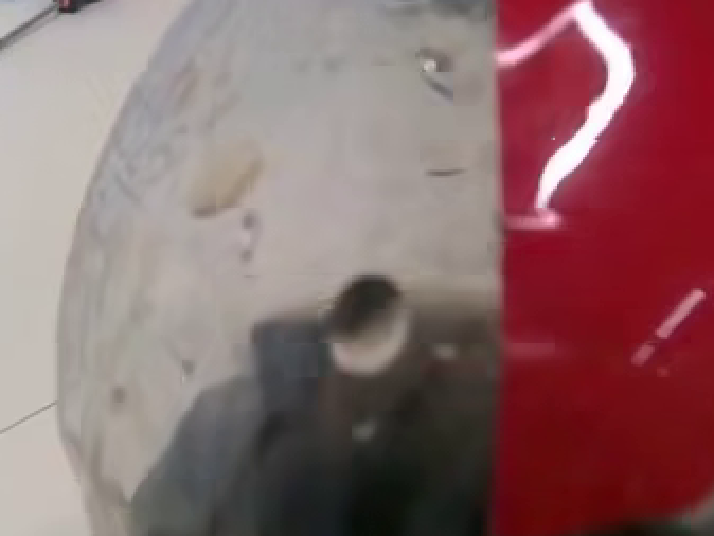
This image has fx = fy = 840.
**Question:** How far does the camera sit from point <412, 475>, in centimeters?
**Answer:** 8.6cm

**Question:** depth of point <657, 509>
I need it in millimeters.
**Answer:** 82mm

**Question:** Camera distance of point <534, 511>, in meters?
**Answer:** 0.079m

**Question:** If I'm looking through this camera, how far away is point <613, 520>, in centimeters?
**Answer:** 7.8cm

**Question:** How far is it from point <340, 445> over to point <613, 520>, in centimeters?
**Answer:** 3.2cm

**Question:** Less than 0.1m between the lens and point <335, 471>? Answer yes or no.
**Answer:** yes

